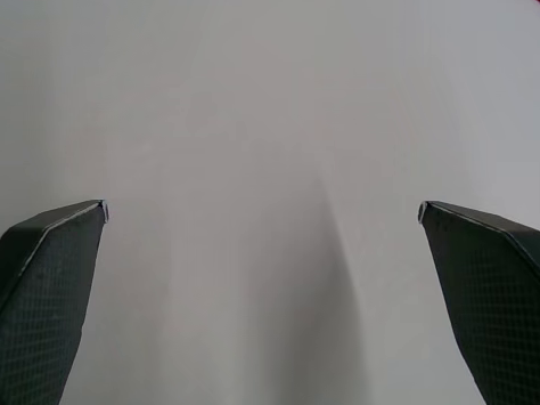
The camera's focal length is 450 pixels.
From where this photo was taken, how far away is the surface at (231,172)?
121 mm
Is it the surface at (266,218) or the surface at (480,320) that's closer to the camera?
the surface at (480,320)
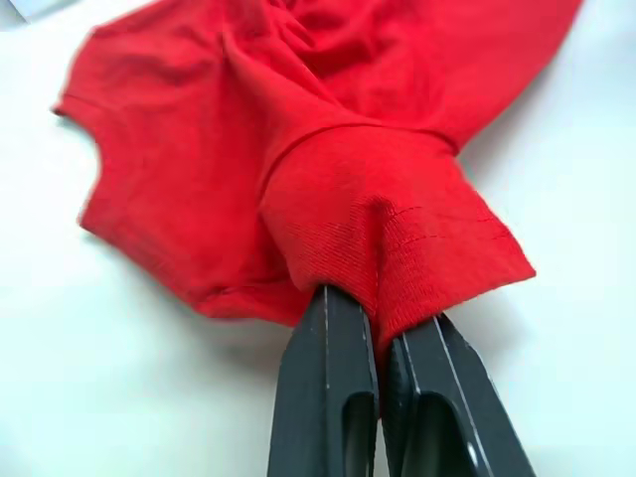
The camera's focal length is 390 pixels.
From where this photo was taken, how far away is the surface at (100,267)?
187 mm
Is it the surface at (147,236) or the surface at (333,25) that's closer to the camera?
the surface at (147,236)
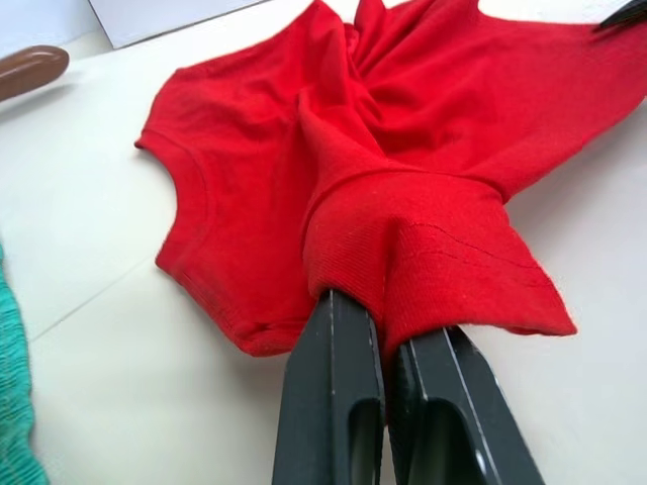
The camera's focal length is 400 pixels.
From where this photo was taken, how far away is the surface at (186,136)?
278 mm
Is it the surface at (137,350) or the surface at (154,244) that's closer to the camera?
the surface at (137,350)
